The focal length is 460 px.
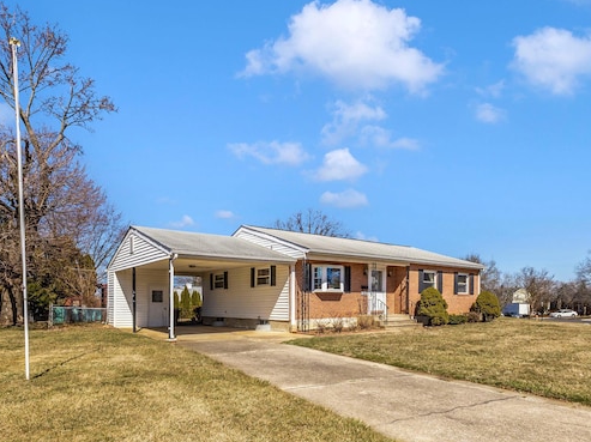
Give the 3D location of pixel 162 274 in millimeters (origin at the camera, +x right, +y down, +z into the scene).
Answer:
(-6289, 2590, 22202)

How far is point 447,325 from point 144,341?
1386 cm

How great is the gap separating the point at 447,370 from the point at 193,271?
54.3ft

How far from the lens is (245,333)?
1730cm

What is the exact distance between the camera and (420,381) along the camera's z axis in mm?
8041

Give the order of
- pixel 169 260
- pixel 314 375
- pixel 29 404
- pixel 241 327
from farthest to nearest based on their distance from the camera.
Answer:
pixel 241 327
pixel 169 260
pixel 314 375
pixel 29 404

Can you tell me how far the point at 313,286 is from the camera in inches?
697

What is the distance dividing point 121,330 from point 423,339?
1272 centimetres

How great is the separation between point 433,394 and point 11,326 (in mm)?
21344

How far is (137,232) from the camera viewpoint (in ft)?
60.5

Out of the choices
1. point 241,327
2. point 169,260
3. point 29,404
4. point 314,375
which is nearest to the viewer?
point 29,404

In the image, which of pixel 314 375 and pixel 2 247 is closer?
pixel 314 375

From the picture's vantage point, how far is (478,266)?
82.2 feet

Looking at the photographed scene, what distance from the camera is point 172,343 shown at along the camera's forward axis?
1380cm

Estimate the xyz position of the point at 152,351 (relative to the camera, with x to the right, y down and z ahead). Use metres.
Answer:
(-3.46, 3.20, 11.37)

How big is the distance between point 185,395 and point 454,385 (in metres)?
4.47

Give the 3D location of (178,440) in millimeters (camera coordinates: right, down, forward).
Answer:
(-1243, 2340, 4929)

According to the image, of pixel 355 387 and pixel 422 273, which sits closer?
pixel 355 387

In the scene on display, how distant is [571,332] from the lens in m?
16.9

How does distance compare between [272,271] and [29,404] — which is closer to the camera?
[29,404]

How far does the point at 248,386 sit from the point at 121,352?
5069mm

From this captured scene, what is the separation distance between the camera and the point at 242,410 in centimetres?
606

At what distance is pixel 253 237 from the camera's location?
2098 cm
